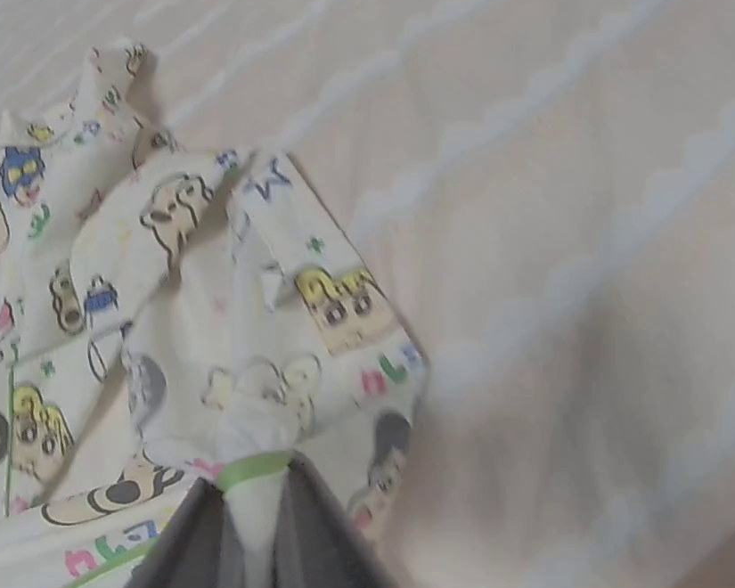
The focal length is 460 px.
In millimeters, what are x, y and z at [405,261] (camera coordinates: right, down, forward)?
(16, -13, 194)

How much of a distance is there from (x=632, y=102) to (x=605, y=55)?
0.03 metres

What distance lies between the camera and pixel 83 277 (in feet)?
0.67

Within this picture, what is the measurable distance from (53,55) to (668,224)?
519mm

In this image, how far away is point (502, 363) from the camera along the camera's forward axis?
0.562 feet

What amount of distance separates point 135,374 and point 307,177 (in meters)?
0.12

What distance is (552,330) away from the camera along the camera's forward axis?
0.17 metres

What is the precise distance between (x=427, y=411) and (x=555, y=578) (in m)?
0.07

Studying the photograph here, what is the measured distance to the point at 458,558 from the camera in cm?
15.2

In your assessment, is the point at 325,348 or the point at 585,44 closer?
the point at 325,348

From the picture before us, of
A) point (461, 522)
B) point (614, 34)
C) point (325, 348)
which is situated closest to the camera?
point (461, 522)

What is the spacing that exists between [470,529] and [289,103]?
0.22 metres

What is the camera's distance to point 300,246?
8.02 inches

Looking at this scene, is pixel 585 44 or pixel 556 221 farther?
pixel 585 44

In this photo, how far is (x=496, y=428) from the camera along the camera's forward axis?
164mm

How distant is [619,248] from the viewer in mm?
176

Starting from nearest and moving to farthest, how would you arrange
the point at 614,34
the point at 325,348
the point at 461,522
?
1. the point at 461,522
2. the point at 325,348
3. the point at 614,34

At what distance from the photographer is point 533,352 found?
0.17 meters

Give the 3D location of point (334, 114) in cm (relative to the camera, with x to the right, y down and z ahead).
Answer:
(-1.5, -9.4, 23.4)

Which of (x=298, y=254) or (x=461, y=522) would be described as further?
(x=298, y=254)

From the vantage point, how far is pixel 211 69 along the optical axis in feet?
0.90

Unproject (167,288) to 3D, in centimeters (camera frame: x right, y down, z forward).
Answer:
(-9.5, -0.1, 20.9)

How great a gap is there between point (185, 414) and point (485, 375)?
4.71 inches
